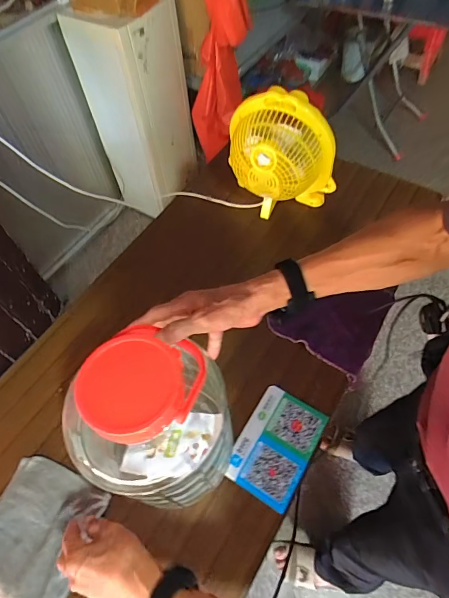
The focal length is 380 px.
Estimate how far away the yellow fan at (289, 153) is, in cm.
82.5
